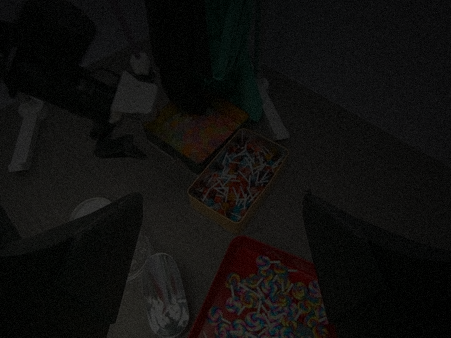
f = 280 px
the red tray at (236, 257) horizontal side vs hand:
right
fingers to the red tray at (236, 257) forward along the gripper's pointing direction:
4.0 in
